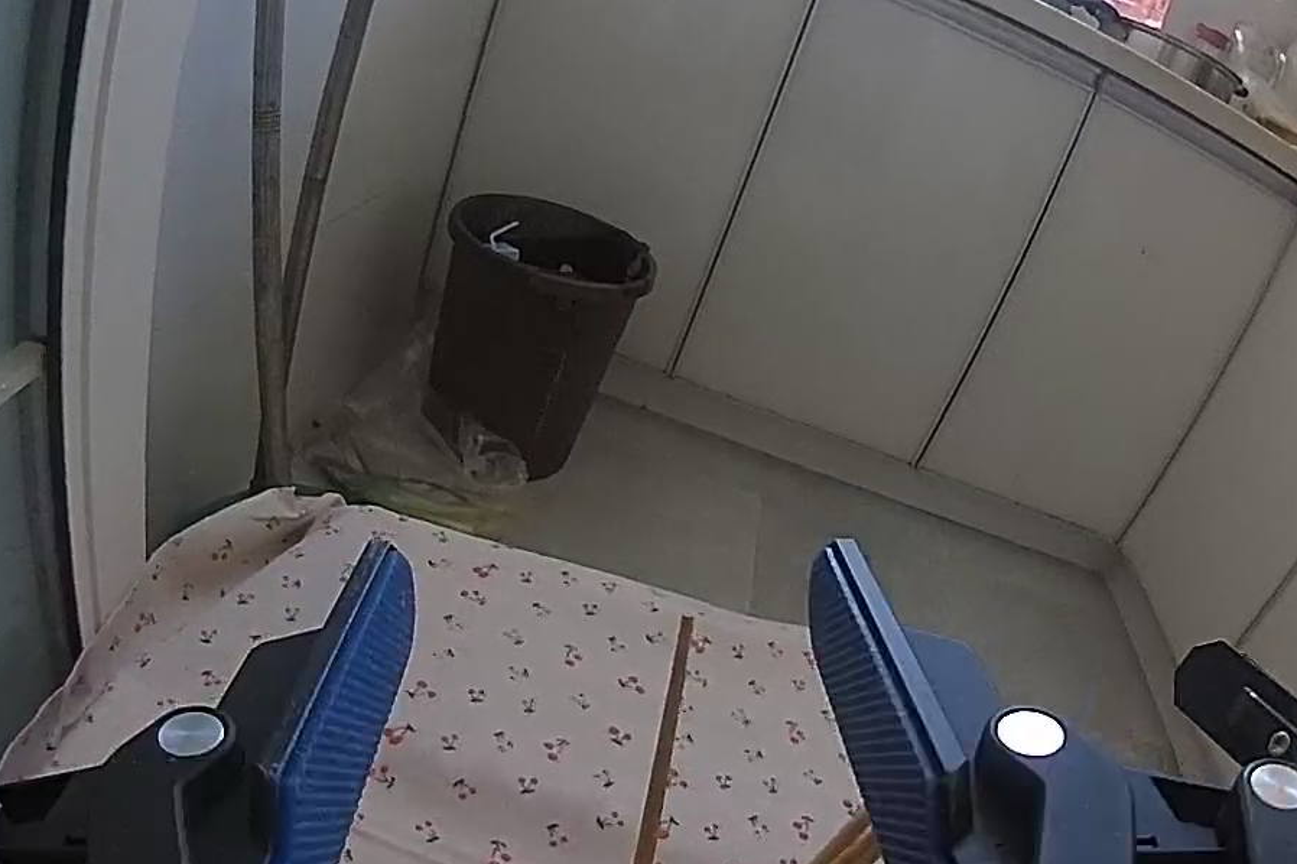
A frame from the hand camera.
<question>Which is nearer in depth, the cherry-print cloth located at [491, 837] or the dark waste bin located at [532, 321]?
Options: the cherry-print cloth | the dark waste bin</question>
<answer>the cherry-print cloth</answer>
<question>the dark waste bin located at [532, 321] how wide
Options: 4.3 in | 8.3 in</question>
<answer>8.3 in</answer>
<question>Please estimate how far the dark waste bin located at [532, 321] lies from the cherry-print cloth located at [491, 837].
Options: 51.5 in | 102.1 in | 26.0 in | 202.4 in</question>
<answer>26.0 in</answer>
